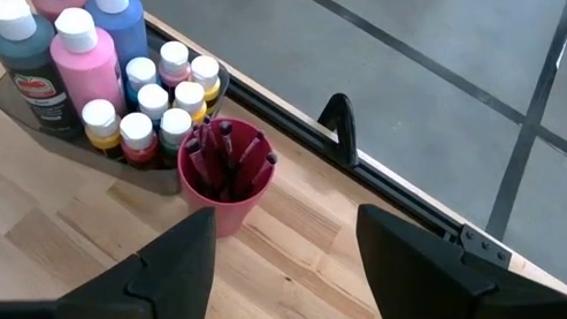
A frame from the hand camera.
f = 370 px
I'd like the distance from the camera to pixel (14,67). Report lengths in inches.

11.4 in

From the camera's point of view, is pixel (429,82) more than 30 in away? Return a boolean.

true

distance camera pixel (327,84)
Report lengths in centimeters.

163.6 cm

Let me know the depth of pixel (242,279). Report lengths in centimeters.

38.0 cm

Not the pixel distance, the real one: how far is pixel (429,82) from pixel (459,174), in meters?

0.472 m

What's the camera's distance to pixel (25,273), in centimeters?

33.4 cm

